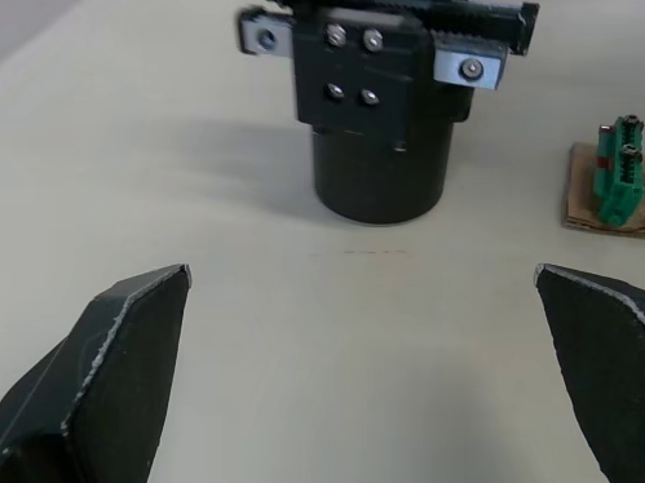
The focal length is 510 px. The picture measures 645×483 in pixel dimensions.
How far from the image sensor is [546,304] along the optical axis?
0.10 meters

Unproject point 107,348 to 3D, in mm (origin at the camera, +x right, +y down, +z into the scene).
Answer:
(-28, 14, 66)

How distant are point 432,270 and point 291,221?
0.05m

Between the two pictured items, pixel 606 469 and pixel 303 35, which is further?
pixel 303 35

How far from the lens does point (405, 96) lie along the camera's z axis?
0.435 feet

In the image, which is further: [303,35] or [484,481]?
[303,35]

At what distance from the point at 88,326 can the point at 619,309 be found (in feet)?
0.25

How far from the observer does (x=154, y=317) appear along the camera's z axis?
0.08 meters

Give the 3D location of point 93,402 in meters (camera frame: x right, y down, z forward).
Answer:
(-0.028, 0.019, 0.061)

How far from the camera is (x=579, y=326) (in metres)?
0.09

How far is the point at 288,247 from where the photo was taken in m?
0.17

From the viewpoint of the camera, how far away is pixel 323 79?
13.7 centimetres

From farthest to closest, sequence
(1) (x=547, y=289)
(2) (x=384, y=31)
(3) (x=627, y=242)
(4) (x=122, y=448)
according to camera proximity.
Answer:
(3) (x=627, y=242)
(2) (x=384, y=31)
(1) (x=547, y=289)
(4) (x=122, y=448)

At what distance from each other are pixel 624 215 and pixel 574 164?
33 mm

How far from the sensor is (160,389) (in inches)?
3.27

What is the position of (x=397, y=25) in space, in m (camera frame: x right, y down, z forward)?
(0.019, -0.053, 0.126)

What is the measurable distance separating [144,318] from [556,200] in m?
0.15

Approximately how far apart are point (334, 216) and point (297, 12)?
0.07 meters

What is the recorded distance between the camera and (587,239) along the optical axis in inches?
6.56

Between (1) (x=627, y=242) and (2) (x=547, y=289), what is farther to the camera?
(1) (x=627, y=242)

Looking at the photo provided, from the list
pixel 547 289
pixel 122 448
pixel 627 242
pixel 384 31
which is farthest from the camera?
pixel 627 242

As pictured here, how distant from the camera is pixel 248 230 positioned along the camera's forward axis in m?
0.17

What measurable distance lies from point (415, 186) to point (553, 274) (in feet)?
0.25
